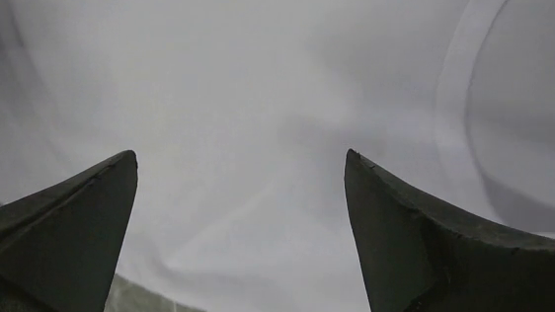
The distance from the fingertips to the white cloth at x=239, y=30 is 11 centimeters.
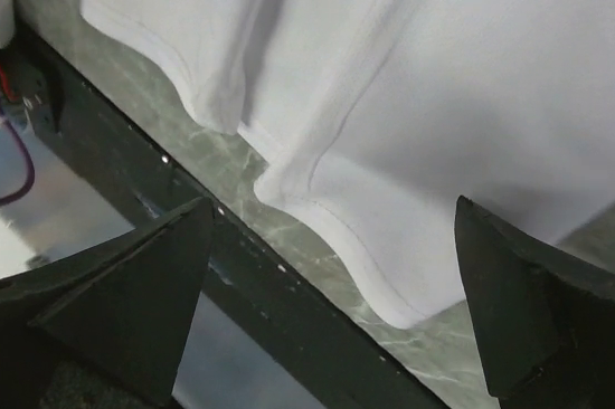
The distance from the fingertips to the white cloth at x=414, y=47 is 6 centimeters.
